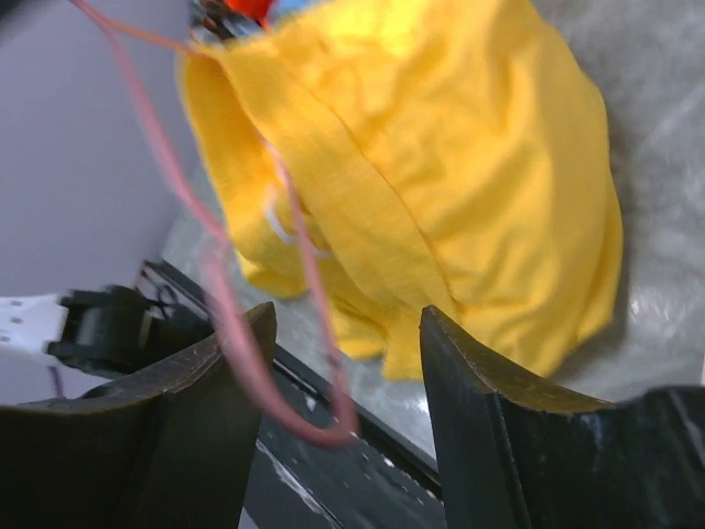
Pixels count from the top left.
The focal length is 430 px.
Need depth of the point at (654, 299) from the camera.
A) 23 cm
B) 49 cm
A)
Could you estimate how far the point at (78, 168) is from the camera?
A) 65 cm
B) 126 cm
A)
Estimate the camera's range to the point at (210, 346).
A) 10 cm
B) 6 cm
A)
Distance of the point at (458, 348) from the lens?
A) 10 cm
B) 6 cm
A)
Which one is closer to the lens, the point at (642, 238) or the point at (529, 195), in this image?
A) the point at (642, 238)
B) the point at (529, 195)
B)
